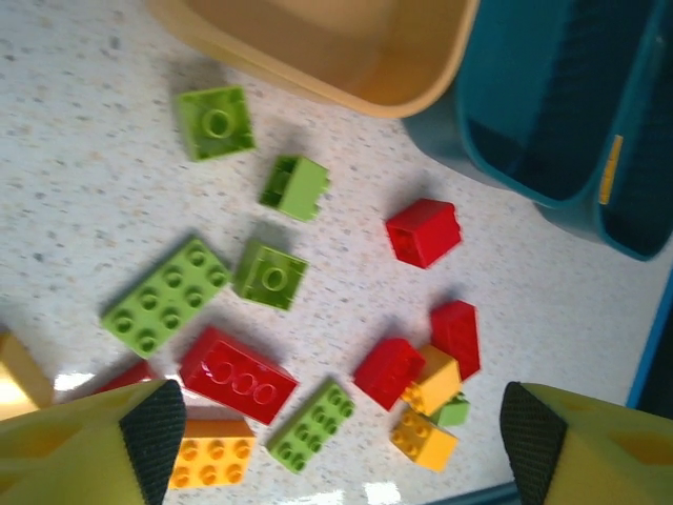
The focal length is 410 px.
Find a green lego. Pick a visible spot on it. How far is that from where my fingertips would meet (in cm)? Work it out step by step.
Where the fingertips would meet: at (342, 402), depth ≈ 9.3 cm
Green lego: at (300, 439), depth ≈ 27.8 cm
Ahead = object depth - fingertip depth = 27.8 - 9.3 = 18.5 cm
Right of the fingertips ≈ -2.6 cm
Down from the fingertips ≈ 9.3 cm
Straight-line distance = sqrt(ahead^2 + right^2 + down^2) = sqrt(18.5^2 + (-2.6)^2 + 9.3^2) = 20.9 cm
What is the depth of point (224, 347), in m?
0.223
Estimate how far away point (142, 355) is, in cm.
21.2
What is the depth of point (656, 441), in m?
0.066
